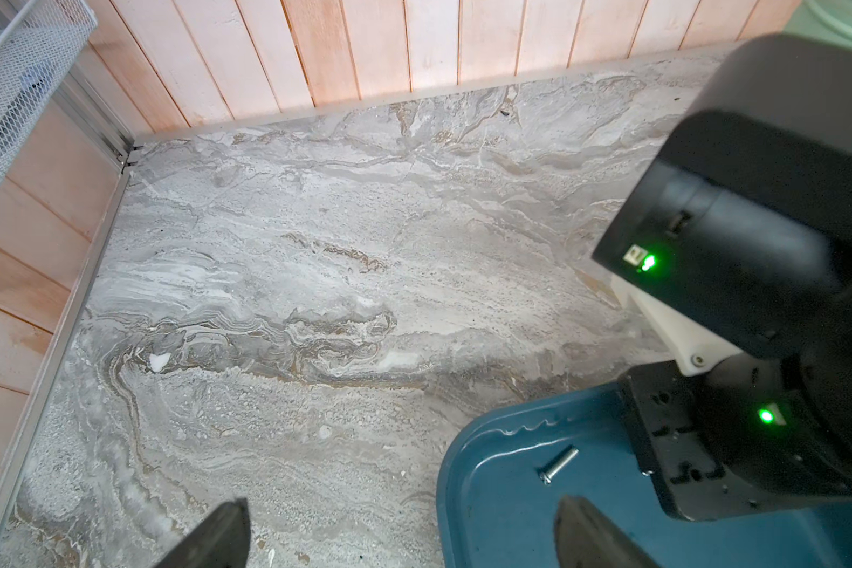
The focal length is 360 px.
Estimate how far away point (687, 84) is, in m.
0.406
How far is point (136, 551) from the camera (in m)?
0.270
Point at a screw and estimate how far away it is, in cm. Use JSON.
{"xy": [553, 467], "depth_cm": 25.8}
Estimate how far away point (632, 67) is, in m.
0.429
